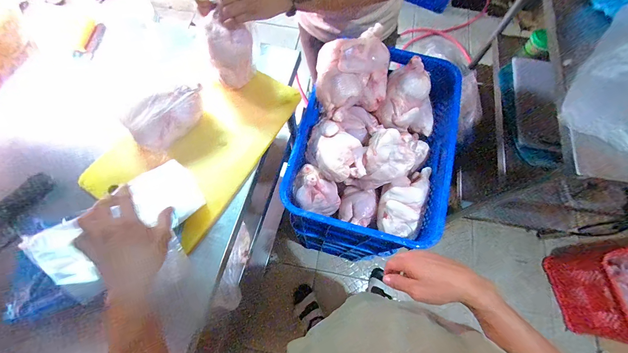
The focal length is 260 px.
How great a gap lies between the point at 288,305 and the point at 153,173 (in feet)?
3.353

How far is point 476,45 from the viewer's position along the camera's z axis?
73.57 inches

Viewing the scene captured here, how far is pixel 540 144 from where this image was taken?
37.19 inches

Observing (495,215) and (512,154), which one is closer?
(512,154)

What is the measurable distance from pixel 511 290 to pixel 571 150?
3.849 feet

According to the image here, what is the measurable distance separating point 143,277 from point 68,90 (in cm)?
63.4

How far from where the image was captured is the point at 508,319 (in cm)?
35.3

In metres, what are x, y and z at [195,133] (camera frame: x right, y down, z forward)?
(-0.279, -0.102, 0.624)

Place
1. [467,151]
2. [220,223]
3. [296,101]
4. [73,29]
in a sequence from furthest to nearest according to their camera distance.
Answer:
1. [467,151]
2. [73,29]
3. [296,101]
4. [220,223]

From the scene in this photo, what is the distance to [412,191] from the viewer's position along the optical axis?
63.9 centimetres

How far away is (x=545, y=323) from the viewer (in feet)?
4.763

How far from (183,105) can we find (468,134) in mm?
1286

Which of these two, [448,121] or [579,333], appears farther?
[579,333]

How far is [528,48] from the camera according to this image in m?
1.285

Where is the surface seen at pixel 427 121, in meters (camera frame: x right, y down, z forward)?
(0.311, -0.150, 0.728)

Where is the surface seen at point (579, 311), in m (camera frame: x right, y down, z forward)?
(1.322, 0.672, 1.317)

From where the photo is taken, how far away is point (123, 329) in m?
0.321

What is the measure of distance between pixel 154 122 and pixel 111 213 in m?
0.214

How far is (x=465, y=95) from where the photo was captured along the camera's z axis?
1.292 m

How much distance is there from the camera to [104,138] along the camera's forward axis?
0.657 metres

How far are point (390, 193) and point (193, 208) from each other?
1.481 ft

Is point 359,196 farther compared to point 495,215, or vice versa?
point 495,215

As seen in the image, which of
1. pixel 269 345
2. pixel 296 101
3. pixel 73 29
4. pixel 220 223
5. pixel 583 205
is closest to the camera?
pixel 220 223
